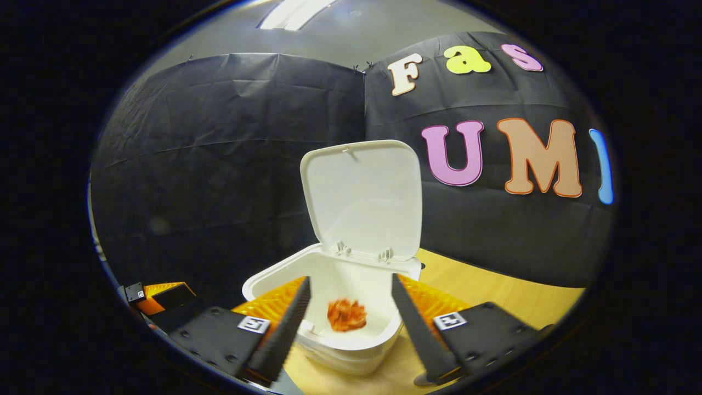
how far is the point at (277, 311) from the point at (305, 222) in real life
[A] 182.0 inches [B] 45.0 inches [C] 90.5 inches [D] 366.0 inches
[B] 45.0 inches
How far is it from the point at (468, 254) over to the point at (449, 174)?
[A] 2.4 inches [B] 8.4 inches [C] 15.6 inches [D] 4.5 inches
[C] 15.6 inches
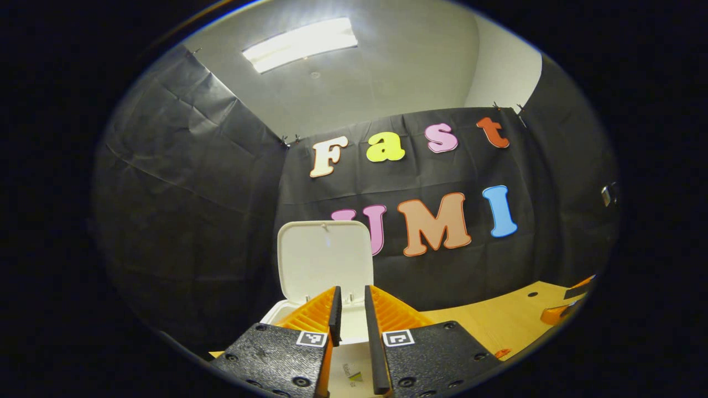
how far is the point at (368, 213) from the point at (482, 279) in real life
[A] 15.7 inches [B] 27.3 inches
[B] 27.3 inches
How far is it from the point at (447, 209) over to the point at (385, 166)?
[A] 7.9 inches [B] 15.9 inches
[B] 15.9 inches
